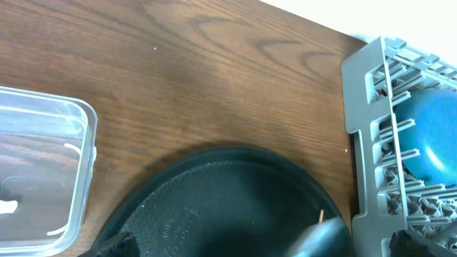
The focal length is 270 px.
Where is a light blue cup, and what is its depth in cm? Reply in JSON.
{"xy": [447, 135], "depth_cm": 46.3}
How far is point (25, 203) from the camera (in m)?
0.278
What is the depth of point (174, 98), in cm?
38.0
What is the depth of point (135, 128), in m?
0.346
